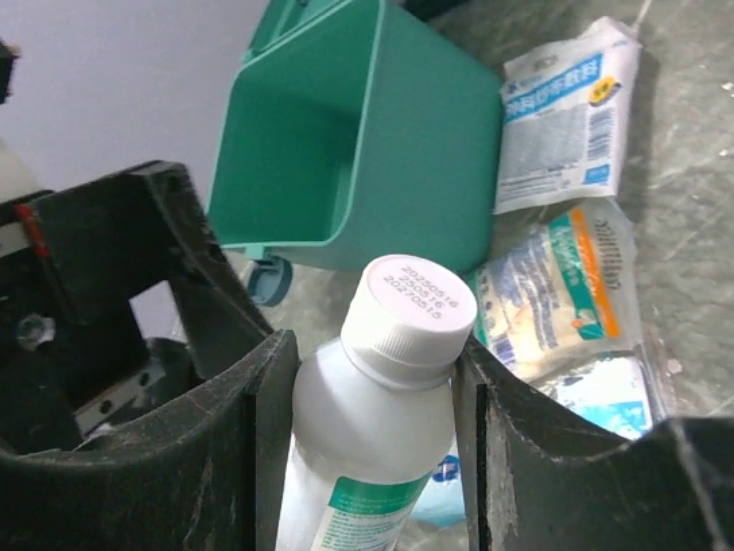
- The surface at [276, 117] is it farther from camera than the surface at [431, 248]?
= Yep.
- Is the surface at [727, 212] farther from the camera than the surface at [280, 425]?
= Yep.
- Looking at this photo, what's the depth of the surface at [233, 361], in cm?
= 23.3
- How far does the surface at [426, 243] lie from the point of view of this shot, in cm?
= 32.2
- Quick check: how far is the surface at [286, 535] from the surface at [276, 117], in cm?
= 40.0
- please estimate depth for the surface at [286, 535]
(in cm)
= 15.4
